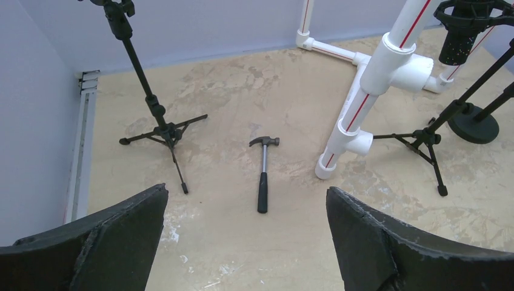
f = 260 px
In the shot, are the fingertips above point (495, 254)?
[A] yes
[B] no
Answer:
A
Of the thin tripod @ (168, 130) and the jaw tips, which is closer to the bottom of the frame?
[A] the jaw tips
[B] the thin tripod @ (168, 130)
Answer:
A
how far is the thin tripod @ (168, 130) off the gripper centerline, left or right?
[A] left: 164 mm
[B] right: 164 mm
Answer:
A
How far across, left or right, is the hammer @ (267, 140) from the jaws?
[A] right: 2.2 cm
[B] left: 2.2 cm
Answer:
A
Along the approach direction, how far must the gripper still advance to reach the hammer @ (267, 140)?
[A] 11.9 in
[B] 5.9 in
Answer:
A
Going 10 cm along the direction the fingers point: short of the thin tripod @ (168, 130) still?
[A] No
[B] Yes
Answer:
B
